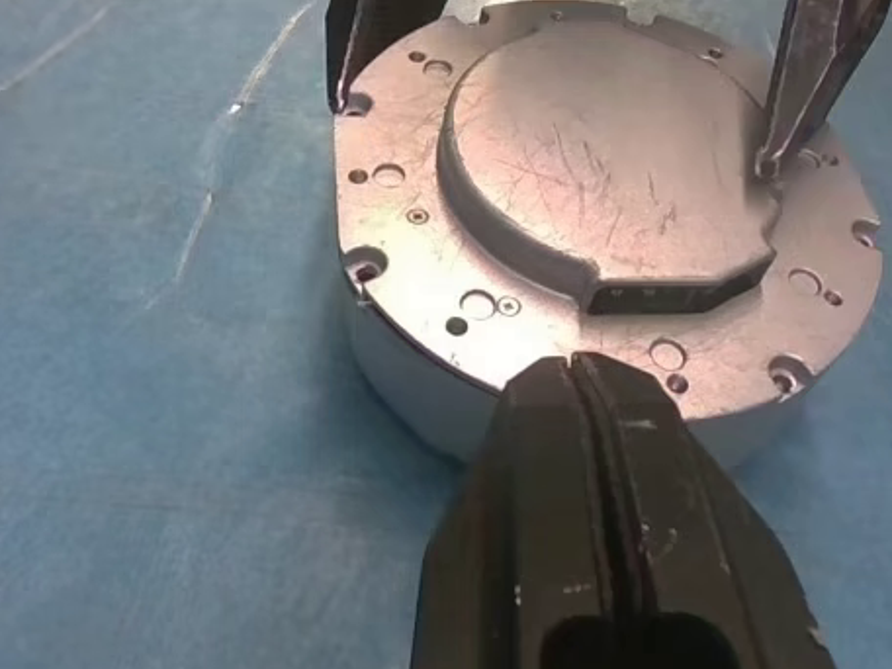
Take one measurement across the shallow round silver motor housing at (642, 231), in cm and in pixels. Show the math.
Real size ~ 9.1 cm
Endpoints: (338, 225), (872, 237)
Apparent size = sqrt((872 - 338)**2 + (237 - 225)**2) = 534 px
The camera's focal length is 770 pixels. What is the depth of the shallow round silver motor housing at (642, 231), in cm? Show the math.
Depth = focal length * real size / apparent size = 770 * 9.1 / 534 = 13.1 cm
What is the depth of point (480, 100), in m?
0.130
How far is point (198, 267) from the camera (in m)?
0.161
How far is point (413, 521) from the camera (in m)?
0.126
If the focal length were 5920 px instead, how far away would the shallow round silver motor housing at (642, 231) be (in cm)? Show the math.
Depth = focal length * real size / apparent size = 5920 * 9.1 / 534 = 100.9 cm
